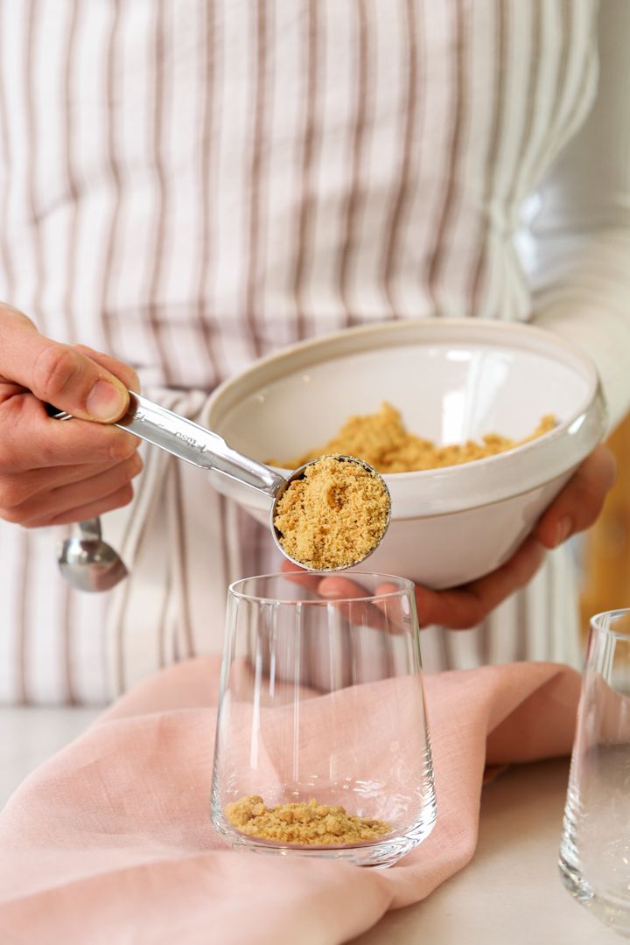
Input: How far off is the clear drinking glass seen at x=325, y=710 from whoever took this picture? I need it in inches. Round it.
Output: 23 in.
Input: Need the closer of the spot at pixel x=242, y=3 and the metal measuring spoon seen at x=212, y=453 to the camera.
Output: The metal measuring spoon seen at x=212, y=453.
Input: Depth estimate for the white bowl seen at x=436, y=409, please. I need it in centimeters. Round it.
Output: 76 cm.
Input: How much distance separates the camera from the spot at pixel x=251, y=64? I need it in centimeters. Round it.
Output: 79 cm.
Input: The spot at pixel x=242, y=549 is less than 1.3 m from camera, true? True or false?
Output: True.
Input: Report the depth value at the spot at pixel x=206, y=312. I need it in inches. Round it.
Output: 31 in.
